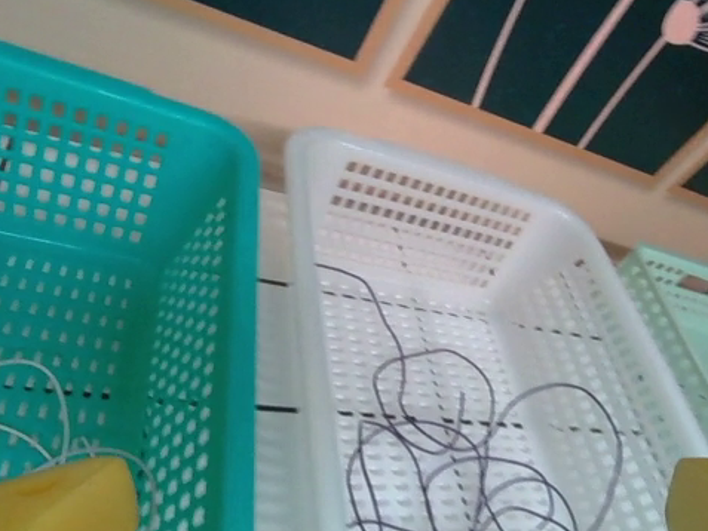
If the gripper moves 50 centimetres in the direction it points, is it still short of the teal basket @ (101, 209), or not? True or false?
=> false
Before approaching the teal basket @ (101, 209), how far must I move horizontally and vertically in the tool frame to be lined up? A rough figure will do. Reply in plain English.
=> It's 18 centimetres to the left and 5 centimetres down in the gripper's frame.
